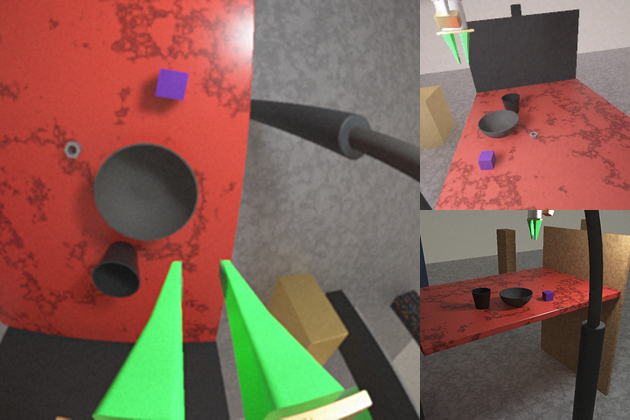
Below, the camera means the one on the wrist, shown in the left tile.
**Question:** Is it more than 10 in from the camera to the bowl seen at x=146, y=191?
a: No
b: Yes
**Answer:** b

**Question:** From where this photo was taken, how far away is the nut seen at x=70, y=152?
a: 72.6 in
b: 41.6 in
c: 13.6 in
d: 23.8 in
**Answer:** c

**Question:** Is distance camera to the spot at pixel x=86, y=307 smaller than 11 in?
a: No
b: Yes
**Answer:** a

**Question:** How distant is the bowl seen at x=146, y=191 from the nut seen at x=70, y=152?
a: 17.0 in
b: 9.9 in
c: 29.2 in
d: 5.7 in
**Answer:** d

